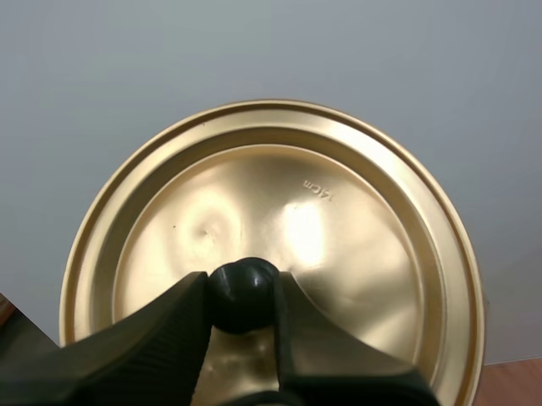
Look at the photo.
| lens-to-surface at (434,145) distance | 35.4 cm |
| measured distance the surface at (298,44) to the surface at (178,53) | 11.0 cm |
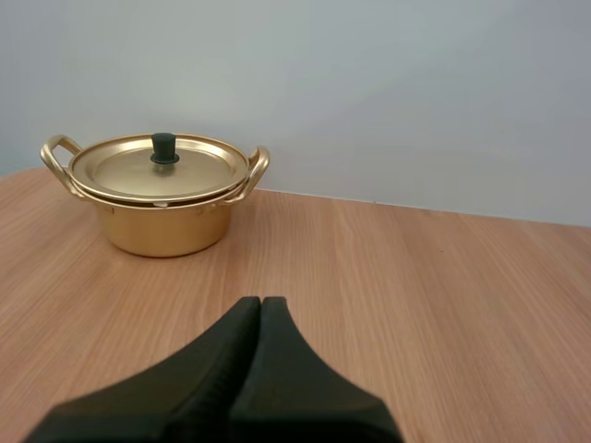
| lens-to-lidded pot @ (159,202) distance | 30.8 cm |
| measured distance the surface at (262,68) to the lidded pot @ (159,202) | 21.2 cm |
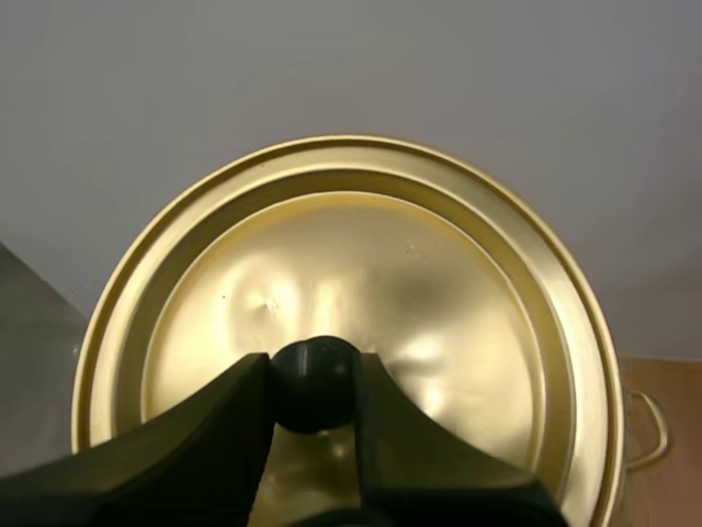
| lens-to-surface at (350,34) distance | 20.3 cm |
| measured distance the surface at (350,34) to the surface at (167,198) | 17.9 cm |
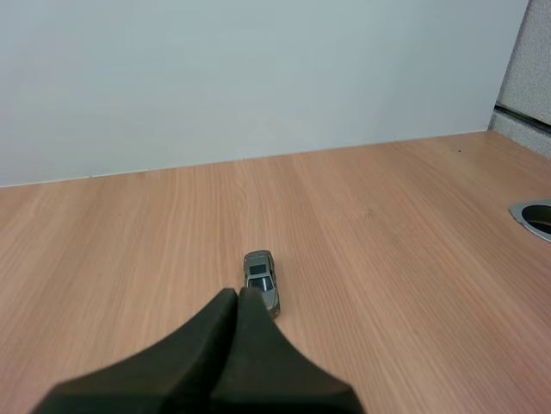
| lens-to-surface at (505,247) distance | 31.5 cm |
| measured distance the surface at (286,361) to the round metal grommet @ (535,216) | 39.3 cm |
